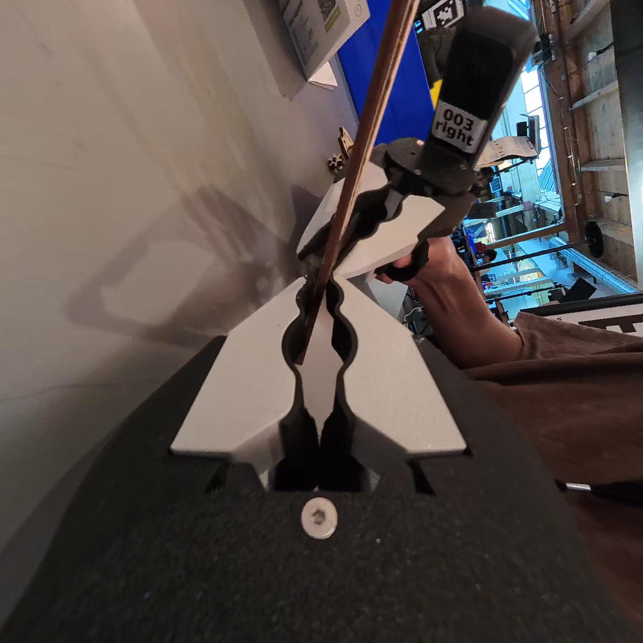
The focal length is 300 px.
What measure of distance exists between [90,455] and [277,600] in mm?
71

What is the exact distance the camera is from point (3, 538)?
0.068m

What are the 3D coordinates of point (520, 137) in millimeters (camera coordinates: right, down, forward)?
(1547, -1425, 2246)

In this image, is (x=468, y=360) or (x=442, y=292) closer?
(x=442, y=292)

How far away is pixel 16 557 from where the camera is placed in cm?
7.0

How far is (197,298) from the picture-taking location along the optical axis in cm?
12.5

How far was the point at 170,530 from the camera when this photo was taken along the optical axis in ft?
0.164

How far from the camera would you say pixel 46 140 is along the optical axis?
8.8cm

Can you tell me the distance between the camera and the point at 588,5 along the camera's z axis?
404.1 cm

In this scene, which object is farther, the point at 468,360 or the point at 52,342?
the point at 468,360

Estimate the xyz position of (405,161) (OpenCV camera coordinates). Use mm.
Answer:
(64, -121, 221)

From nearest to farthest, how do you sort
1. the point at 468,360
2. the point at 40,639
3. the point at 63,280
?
the point at 40,639 → the point at 63,280 → the point at 468,360

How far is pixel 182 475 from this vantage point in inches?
2.40

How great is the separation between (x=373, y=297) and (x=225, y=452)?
0.933ft

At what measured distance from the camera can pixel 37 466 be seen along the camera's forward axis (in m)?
0.075

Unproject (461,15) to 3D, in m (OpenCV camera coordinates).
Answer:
(1.042, -2.260, 2.103)

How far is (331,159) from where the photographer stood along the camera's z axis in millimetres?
292

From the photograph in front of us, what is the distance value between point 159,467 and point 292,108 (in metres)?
0.277

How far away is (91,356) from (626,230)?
22.586 feet

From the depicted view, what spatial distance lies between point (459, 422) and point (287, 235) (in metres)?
0.160

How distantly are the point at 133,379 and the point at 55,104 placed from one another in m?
0.089

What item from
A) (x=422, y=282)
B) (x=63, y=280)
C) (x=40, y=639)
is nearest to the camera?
(x=40, y=639)

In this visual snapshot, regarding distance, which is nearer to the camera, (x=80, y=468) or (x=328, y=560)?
(x=328, y=560)
